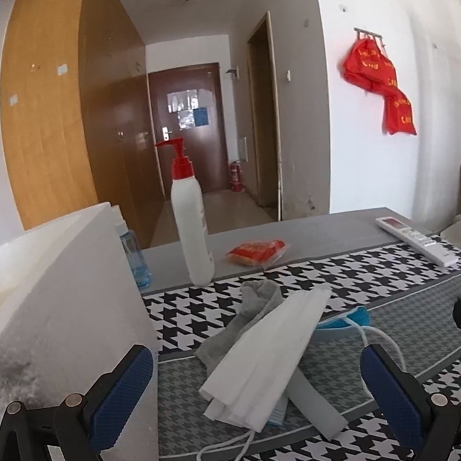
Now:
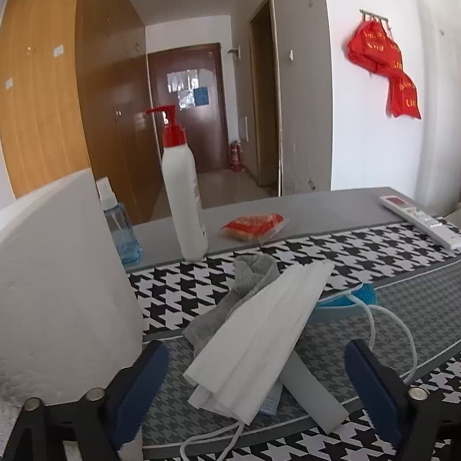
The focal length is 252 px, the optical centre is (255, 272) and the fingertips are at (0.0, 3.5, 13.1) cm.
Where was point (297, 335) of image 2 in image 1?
[301, 353]
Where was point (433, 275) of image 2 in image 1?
[427, 292]
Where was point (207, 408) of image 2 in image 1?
[221, 419]
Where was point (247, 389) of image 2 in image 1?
[257, 402]
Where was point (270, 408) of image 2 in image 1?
[278, 419]
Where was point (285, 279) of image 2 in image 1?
[289, 303]
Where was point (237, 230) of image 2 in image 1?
[242, 256]
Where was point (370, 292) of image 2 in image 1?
[364, 314]
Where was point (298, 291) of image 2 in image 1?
[301, 314]
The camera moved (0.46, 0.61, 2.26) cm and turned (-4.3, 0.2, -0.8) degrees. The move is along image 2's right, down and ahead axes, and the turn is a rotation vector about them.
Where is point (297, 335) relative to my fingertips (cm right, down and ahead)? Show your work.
Match in image 1: (301, 353)
Lens distortion: small
Without the rotation = (301, 353) rotated by (4.3, -0.2, 0.8) degrees = (298, 333)
Disparity in y = 333 - 335 = -2 px, too small to triangulate
Depth by eye ~ 14.4 cm
Right of the camera = (x - centre x) * depth / focal length = (297 - 255) * 14.4 / 252 = 2.4 cm
Down from the camera = (y - centre y) * depth / focal length = (335 - 272) * 14.4 / 252 = 3.6 cm
From the fingertips = (right, down, depth) - fingertips = (2.4, 3.6, 14.4) - (0.0, 3.5, 13.1) = (2.4, 0.1, 1.3) cm
Would closing now pinch that exact spot? maybe
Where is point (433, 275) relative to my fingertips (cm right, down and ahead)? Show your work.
Match in image 1: (427, 292)
Lens distortion: too large to triangulate
Depth by eye ~ 26.5 cm
Right of the camera ~ 22.9 cm
Down from the camera ~ 0.3 cm
From the fingertips = (right, down, depth) - fingertips = (22.9, 0.3, 26.5) - (0.0, 3.5, 13.1) = (22.9, -3.2, 13.4) cm
Would closing now pinch that exact spot? no
